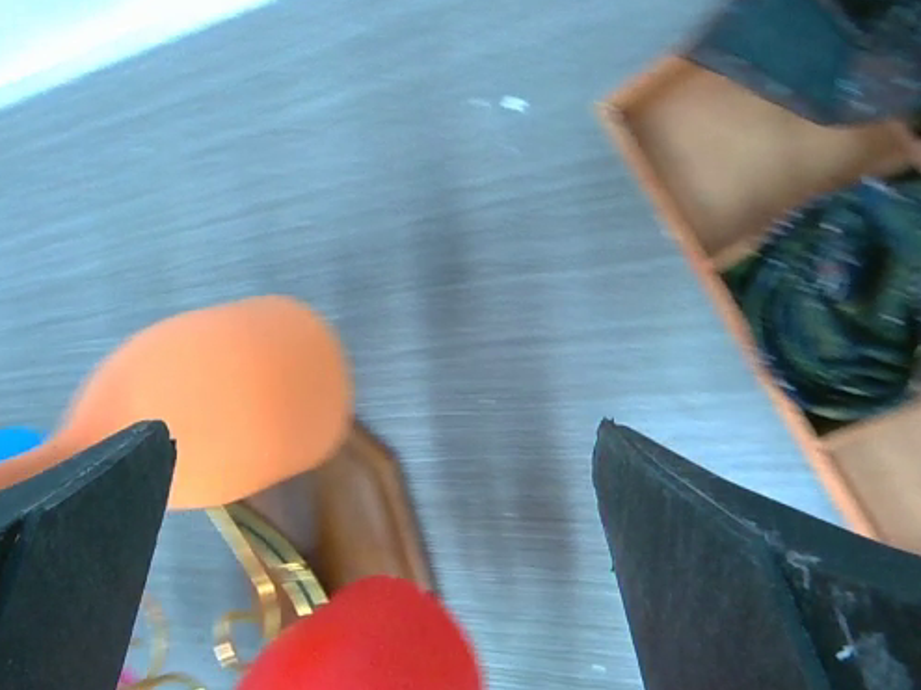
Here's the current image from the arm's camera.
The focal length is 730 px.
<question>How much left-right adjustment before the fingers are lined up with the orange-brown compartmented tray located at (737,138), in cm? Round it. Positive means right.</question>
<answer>+16</answer>
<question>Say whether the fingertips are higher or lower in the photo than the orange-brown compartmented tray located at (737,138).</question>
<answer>lower</answer>
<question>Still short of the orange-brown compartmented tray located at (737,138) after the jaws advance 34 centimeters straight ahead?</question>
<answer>nope</answer>
